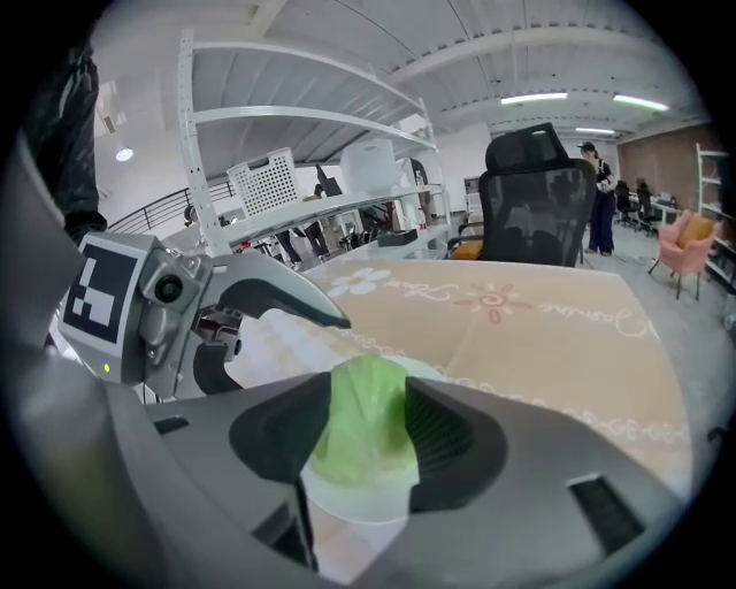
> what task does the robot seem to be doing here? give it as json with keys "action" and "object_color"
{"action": "gripping an object over a table", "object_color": "green"}
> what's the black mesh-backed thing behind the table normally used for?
it's an office chair, used for sitting at a desk.
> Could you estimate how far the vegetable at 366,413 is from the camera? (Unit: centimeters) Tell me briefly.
Looking through the camera, the vegetable at 366,413 is about 9.9 cm away.
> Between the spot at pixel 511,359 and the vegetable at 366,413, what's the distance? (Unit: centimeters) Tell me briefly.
The estimated distance from the vegetable at 366,413 to the spot at pixel 511,359 is 15.8 cm.
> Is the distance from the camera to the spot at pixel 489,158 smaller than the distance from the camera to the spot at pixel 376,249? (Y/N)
Y
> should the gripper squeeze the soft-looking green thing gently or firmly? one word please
gently
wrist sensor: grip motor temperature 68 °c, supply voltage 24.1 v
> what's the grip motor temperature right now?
68 °c
